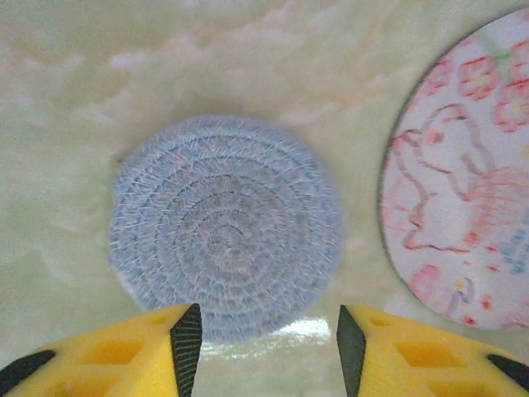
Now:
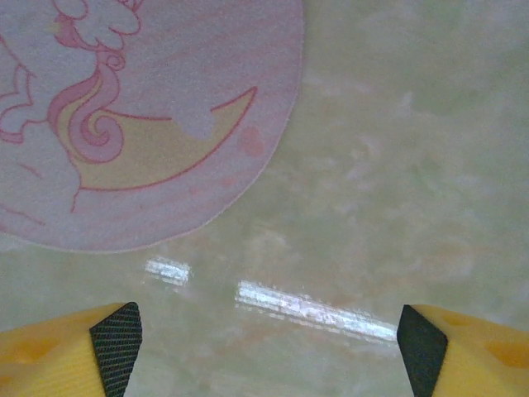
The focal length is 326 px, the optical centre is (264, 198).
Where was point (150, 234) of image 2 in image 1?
out of view
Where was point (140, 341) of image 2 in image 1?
on the gripper
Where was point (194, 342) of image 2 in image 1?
out of view
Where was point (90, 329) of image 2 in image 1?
on the gripper
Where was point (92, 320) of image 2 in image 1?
on the gripper
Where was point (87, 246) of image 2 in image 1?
out of view
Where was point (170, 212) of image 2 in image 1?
out of view
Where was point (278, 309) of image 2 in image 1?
out of view
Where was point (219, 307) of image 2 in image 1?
out of view
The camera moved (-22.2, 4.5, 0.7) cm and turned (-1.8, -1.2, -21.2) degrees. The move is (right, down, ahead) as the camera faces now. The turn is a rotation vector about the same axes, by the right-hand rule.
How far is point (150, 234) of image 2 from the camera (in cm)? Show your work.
Match in image 1: out of view, so can't triangulate
Depth by eye ≈ 14.9 cm
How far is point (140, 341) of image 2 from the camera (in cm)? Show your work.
Match in image 1: it moves with the camera, so can't triangulate
Depth by eye ≈ 9.5 cm
